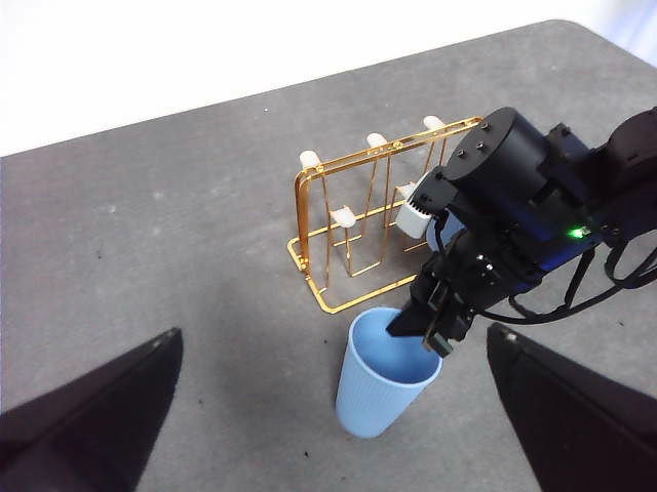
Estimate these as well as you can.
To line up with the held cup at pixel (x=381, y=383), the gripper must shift right.
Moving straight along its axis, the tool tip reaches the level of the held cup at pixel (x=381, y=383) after 7.5 in.
